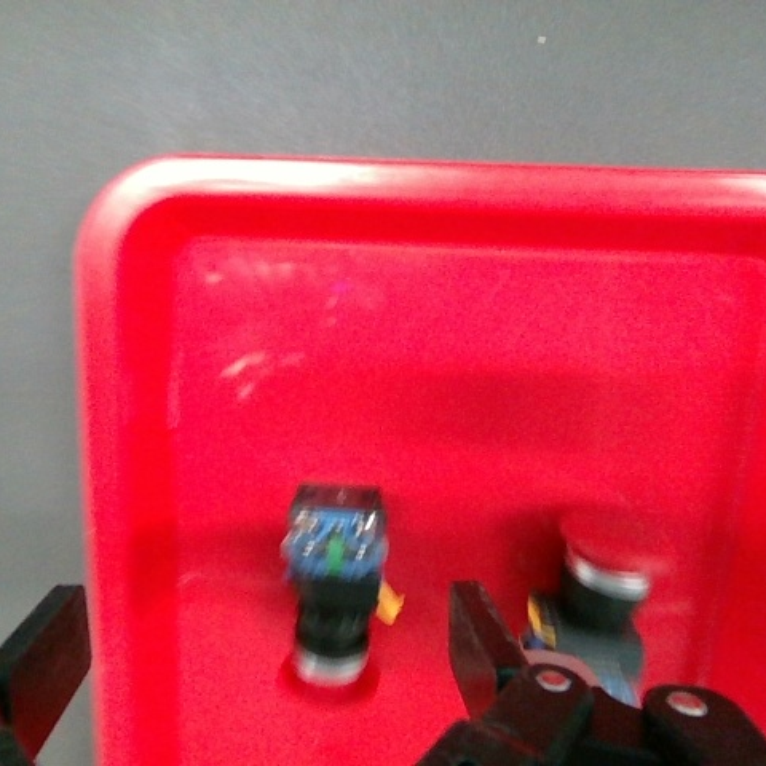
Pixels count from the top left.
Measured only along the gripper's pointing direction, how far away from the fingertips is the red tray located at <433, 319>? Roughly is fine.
7 cm

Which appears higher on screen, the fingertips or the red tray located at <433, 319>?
The red tray located at <433, 319>

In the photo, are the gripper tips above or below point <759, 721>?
Above

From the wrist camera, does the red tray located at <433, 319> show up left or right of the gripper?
Right

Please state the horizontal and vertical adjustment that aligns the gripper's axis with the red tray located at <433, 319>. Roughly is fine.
6 cm right, 8 cm up

